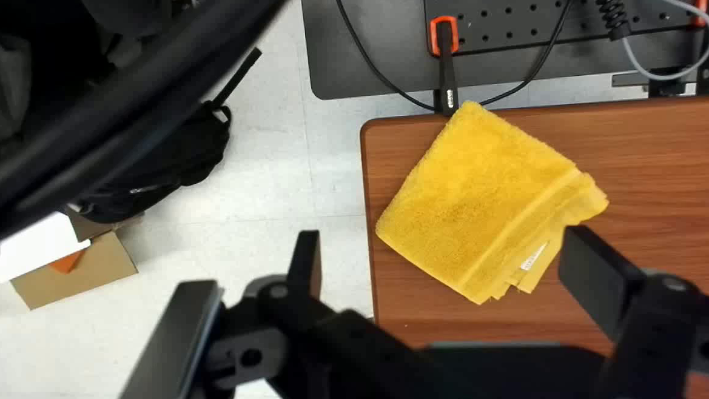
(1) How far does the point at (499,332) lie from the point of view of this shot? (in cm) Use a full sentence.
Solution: The distance from the camera to the point at (499,332) is 51.5 centimeters.
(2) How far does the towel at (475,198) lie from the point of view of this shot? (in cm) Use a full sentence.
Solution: The distance from the camera to the towel at (475,198) is 45.7 centimeters.
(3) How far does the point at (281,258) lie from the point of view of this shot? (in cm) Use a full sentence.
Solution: The distance from the camera to the point at (281,258) is 148.0 centimeters.
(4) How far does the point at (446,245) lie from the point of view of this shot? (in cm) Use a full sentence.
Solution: The distance from the camera to the point at (446,245) is 47.2 centimeters.
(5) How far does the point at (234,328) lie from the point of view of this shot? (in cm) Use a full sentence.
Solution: The distance from the camera to the point at (234,328) is 10.8 centimeters.
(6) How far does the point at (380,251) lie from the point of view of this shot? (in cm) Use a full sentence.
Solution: The distance from the camera to the point at (380,251) is 51.9 centimeters.
